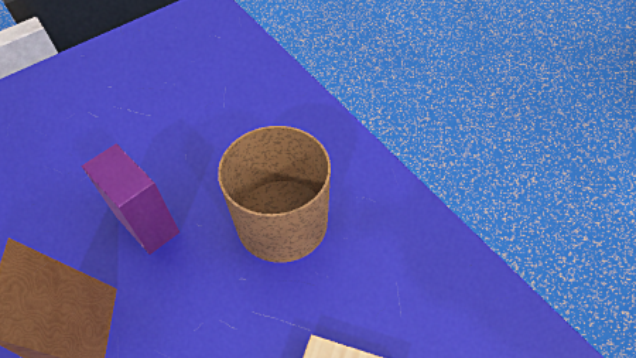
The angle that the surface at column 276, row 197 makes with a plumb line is 90 deg.
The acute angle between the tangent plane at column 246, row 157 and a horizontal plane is 88 deg.
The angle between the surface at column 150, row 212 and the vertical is 0 deg.
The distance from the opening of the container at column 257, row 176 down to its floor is 5.8 cm.
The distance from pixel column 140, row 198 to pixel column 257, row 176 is 9.0 cm.
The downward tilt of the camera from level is 54 deg.
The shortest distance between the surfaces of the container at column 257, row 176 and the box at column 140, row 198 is 4.1 cm.
